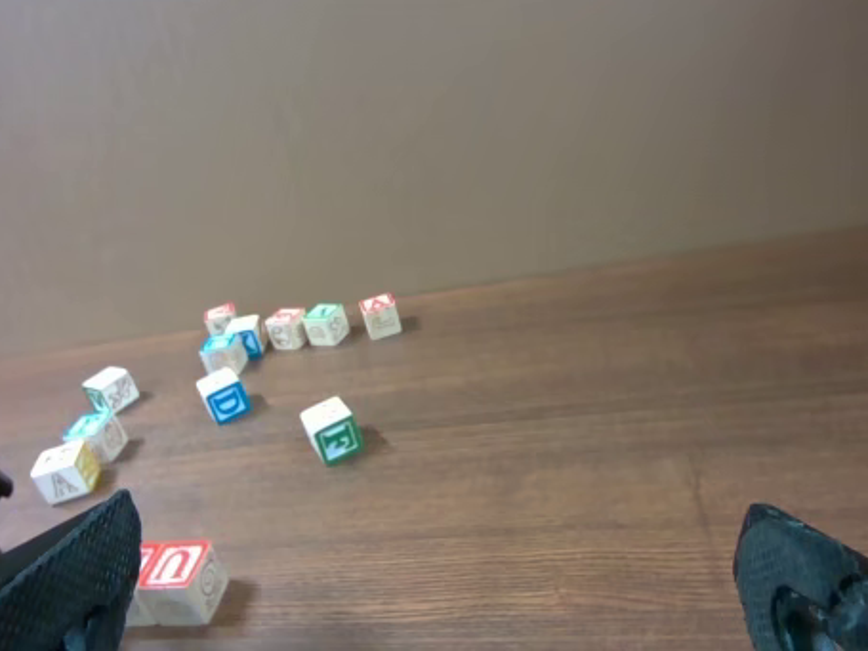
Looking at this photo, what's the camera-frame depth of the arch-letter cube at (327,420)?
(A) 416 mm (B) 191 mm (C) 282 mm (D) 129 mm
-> (A)
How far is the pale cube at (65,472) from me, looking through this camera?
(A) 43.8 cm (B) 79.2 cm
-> (A)
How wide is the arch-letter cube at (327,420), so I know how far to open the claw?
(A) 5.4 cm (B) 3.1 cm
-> (B)
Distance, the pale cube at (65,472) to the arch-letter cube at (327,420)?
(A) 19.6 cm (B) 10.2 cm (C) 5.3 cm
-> (A)
